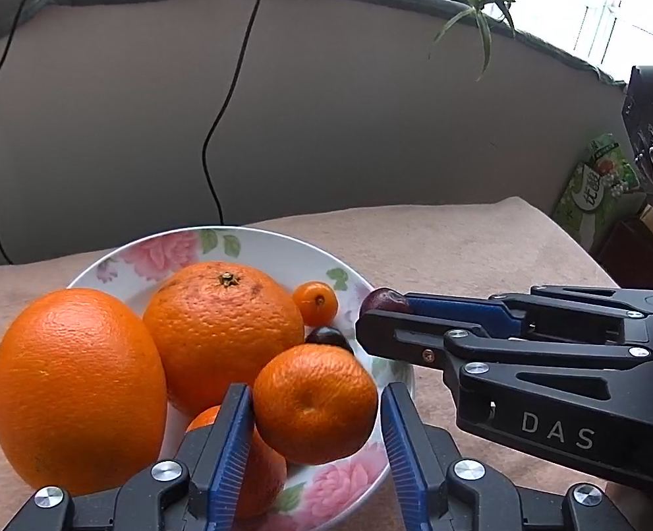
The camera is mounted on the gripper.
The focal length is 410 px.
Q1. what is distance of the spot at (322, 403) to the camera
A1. around 10.0 centimeters

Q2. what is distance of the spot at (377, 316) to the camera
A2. around 15.7 centimeters

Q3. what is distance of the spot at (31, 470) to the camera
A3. around 8.2 centimeters

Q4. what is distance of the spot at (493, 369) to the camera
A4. around 9.6 centimeters

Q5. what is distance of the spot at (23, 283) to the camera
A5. around 21.2 centimeters

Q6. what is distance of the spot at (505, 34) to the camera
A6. around 43.3 centimeters

